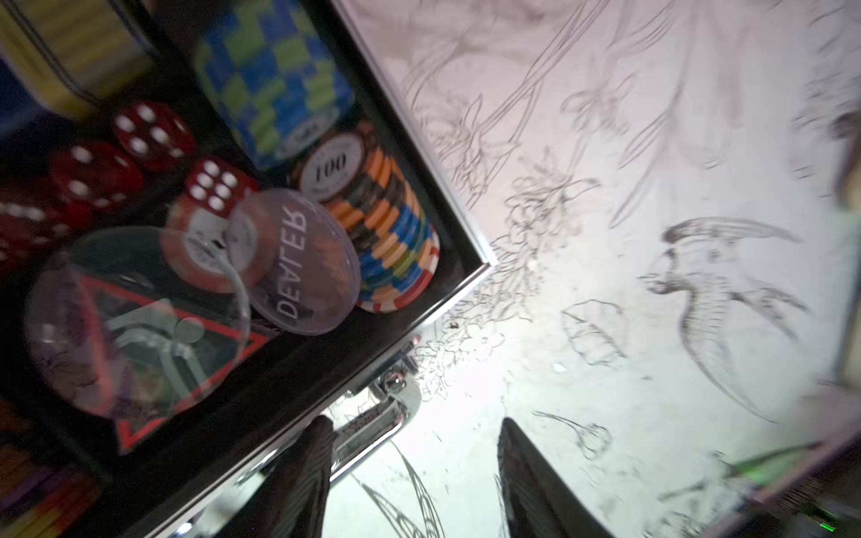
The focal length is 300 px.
Operator: For the next grasp on the chrome handle located at (x=381, y=419), shift left or shift right?
Robot: left
Operator: find the forward offset of the chrome handle located at (x=381, y=419) from the fingertips along the tool axis
Measure in millimeters.
Robot: 34 millimetres
